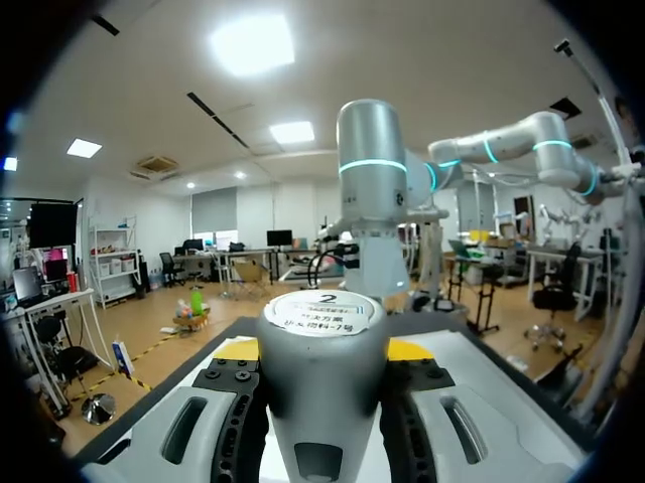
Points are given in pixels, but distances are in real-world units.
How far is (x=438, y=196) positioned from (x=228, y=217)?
5250 millimetres

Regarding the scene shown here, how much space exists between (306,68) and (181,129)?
189.9 cm

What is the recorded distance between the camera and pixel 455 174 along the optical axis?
20.67 inches

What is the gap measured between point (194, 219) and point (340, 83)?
510.2 cm

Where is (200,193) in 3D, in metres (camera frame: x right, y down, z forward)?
(-3.523, -1.535, 4.989)

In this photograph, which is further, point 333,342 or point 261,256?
point 261,256

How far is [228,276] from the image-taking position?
4290 millimetres

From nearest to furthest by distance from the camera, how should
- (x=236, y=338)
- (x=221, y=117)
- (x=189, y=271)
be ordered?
(x=236, y=338) < (x=221, y=117) < (x=189, y=271)

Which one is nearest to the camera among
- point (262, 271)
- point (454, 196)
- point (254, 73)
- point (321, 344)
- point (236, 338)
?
point (321, 344)

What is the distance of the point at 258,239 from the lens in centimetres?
511.2

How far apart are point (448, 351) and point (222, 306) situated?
11.051 feet

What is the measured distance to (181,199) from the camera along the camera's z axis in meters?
4.821

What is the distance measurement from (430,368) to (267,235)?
4.793 meters

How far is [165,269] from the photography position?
4156 millimetres

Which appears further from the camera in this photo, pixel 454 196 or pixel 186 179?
pixel 454 196

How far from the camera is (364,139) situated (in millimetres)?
252

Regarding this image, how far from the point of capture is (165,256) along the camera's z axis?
13.691 feet

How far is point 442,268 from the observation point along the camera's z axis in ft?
6.603

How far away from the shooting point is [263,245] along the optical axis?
5.121 m

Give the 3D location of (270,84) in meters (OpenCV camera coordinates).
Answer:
(-0.603, -1.743, 1.688)

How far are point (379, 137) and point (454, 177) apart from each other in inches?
16.52

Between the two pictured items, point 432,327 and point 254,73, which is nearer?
point 432,327

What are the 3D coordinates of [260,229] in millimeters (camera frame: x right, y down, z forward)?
(-1672, -481, 5106)
